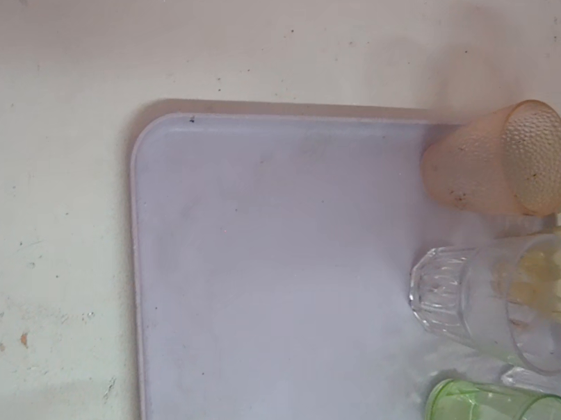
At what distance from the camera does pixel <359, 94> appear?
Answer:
The depth is 38.0 centimeters.
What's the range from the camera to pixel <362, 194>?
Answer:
It's about 37.3 centimeters away.
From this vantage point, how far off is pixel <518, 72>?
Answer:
Estimated at 46.9 centimeters.
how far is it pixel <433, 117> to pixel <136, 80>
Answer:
Estimated: 24.8 centimeters.
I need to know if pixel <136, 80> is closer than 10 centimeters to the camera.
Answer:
No
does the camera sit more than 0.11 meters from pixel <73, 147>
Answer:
Yes
